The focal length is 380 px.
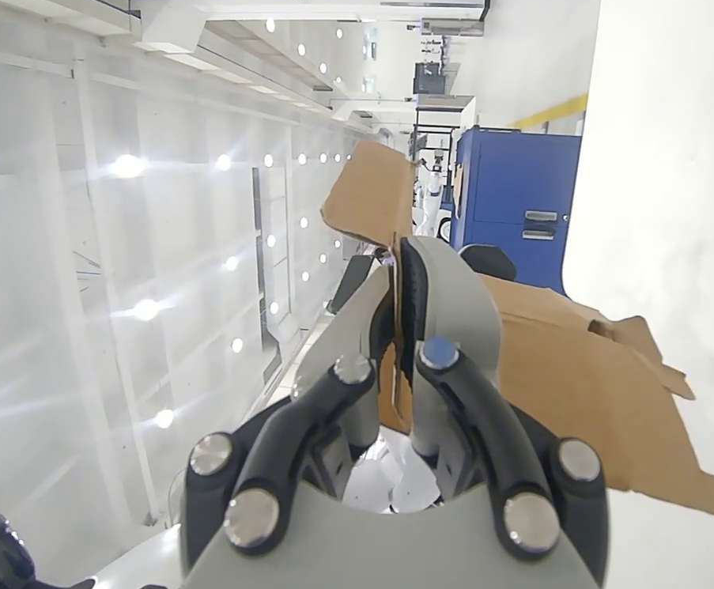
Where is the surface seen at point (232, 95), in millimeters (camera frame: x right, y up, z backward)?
(-1831, 2986, -5465)

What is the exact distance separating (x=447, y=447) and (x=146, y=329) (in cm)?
492.3

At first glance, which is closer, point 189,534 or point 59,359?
point 189,534

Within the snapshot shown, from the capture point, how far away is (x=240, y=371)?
5.992m

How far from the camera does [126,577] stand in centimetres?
37.9

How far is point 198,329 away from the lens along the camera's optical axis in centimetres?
515.7

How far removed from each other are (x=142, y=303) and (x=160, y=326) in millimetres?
380

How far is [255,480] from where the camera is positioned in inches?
2.68

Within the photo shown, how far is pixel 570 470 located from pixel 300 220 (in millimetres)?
7529

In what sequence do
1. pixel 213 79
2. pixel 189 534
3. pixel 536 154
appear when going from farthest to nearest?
pixel 213 79 > pixel 536 154 > pixel 189 534

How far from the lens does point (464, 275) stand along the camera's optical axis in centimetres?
10.4

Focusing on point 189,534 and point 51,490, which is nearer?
point 189,534

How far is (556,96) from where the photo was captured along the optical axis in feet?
8.466

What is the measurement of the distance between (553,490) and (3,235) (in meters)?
4.180

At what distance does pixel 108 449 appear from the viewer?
3997mm

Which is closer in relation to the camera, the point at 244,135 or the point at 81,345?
the point at 81,345

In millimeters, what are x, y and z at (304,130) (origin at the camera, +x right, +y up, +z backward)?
(-959, 3256, -7238)

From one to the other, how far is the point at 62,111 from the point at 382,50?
5.076 metres

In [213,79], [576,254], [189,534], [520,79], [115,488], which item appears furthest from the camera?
[213,79]

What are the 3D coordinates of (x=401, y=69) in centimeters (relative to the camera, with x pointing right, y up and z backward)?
(83.1, 398.5, -628.3)

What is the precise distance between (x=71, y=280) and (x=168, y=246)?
1.201 metres

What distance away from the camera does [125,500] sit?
13.789 ft

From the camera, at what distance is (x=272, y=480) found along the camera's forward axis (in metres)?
0.068
